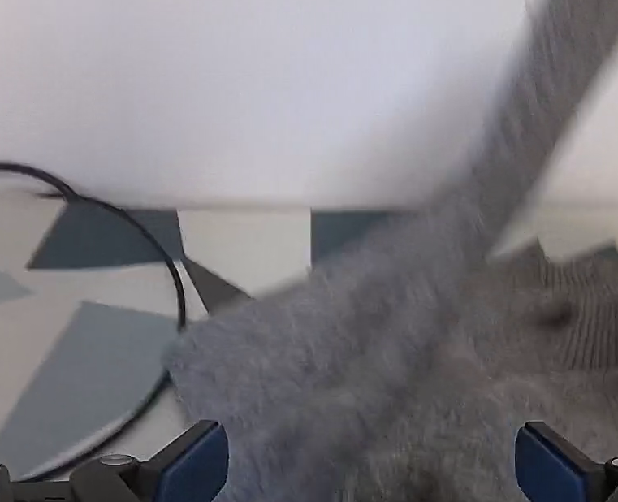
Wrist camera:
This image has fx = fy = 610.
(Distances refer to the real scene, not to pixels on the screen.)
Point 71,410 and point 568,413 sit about 23.1 centimetres from each other.
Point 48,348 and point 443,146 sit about 28.6 centimetres from each other.
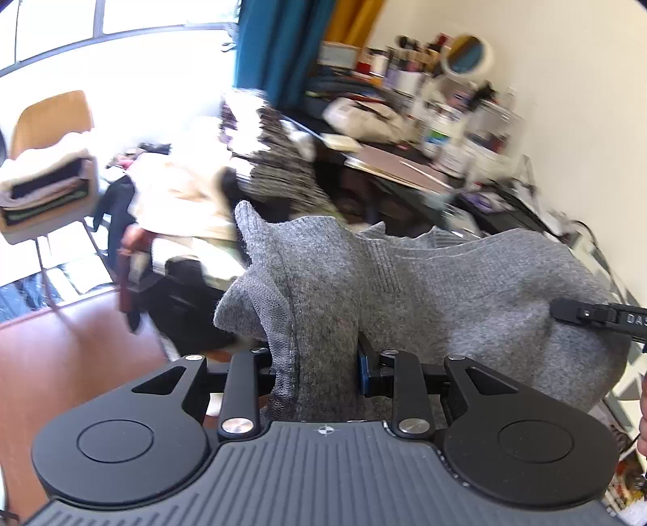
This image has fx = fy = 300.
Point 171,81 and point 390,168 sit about 207.8 centimetres from each other.
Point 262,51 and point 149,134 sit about 170.3 centimetres from each other.
